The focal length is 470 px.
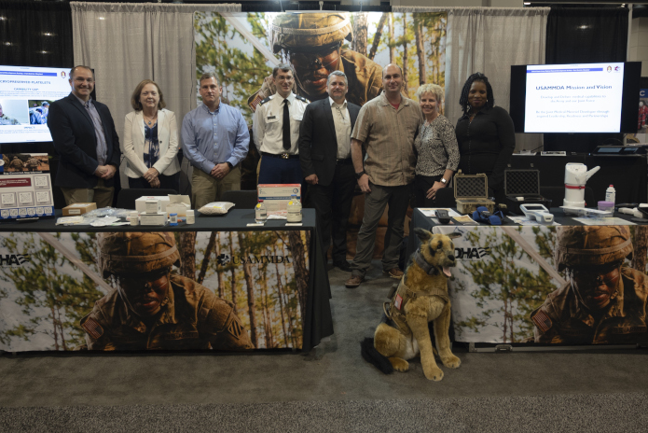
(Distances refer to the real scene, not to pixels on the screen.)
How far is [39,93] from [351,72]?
3.10 meters

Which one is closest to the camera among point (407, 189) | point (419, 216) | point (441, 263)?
point (441, 263)

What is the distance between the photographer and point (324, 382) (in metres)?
2.26

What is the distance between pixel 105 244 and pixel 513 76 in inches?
161

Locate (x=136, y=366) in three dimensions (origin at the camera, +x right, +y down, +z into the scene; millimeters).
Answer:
(-969, 774, 2424)

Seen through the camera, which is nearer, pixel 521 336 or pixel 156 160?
pixel 521 336

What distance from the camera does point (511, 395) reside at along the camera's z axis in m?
2.10

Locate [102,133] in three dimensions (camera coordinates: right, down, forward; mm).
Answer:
(-1823, -678, 3849)

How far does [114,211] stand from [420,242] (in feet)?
6.03

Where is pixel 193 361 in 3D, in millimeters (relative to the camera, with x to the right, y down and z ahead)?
(-689, 765, 2472)

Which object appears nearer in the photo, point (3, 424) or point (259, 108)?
point (3, 424)

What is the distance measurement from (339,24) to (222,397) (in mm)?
3706

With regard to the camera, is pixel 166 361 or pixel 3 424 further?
pixel 166 361

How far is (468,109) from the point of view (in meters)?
3.66

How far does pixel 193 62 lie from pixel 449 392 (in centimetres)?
398

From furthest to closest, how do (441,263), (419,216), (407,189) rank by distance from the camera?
(407,189), (419,216), (441,263)

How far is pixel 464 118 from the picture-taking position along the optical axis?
364cm

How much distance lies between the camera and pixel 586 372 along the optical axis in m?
2.29

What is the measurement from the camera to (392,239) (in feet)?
12.6

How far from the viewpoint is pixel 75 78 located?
145 inches

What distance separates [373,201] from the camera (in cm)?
369

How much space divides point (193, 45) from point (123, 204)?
2204mm

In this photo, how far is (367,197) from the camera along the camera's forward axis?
3.73 metres
